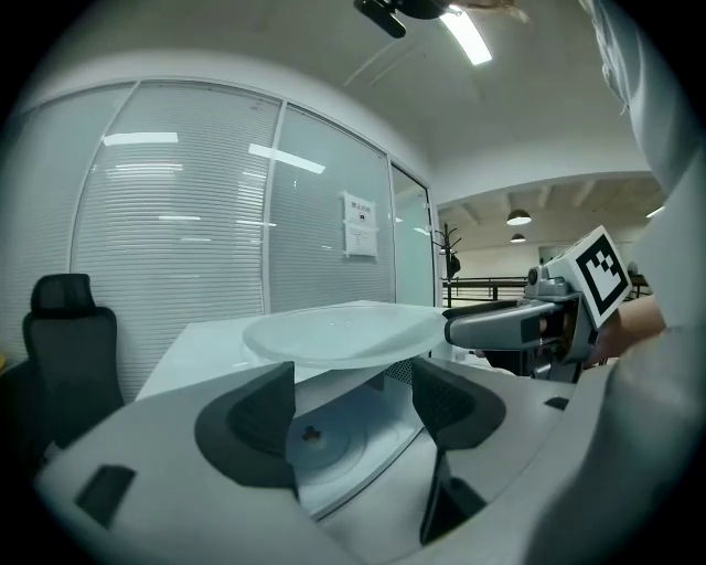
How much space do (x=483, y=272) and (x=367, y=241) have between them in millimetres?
3787

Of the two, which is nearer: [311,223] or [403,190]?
[311,223]

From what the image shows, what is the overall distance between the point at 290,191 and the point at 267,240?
326 mm

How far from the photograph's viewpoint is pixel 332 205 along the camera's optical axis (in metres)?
1.046

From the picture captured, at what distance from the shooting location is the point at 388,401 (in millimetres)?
279

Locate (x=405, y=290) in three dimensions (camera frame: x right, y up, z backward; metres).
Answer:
(0.505, -0.097, -1.596)

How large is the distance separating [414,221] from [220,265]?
1.803 metres

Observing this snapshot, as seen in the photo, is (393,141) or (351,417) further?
(393,141)

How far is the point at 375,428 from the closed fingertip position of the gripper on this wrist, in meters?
0.262

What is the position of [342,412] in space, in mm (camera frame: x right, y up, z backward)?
(-24, -271, -291)

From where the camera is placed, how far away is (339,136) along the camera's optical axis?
1.074 metres

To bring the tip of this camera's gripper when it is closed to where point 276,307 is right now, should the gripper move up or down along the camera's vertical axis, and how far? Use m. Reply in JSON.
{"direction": "down", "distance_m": 0.085}

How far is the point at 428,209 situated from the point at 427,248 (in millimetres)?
572

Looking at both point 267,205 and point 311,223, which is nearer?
point 267,205

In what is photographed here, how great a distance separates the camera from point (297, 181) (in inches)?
34.82

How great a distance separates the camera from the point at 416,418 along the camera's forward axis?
0.244 metres

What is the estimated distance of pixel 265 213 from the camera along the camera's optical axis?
77.6cm

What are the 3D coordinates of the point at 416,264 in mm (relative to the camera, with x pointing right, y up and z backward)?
(682, 182, -1751)

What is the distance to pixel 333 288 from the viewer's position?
1052 millimetres

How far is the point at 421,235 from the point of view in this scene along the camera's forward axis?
6.086ft

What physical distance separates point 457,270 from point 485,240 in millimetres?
2463

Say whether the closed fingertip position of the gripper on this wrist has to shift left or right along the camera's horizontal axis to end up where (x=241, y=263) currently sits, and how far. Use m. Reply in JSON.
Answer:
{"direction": "left", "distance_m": 0.551}

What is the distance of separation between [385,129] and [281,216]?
1.606 metres

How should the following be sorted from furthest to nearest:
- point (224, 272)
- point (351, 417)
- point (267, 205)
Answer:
point (267, 205)
point (224, 272)
point (351, 417)

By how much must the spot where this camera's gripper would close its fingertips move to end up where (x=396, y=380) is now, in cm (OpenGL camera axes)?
(6.8, -12.4, -15.7)

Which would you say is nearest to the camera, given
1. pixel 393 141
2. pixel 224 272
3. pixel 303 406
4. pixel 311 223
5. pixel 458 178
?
pixel 303 406

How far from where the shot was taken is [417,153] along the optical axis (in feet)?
5.965
